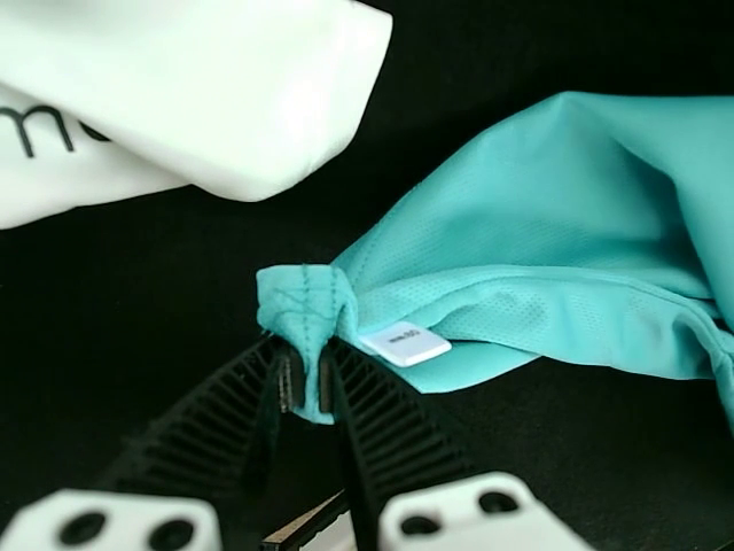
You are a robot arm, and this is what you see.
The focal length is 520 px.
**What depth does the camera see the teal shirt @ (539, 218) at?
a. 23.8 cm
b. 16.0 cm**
b.

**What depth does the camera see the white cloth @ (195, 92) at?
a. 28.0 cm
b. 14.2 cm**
b.

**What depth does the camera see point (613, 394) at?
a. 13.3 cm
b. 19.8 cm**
b.

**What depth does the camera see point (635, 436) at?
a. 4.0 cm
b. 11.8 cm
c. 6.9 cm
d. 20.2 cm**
d.

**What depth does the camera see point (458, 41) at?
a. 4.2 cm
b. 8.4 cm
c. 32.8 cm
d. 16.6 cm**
d.

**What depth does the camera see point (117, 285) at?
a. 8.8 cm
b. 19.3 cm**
b.

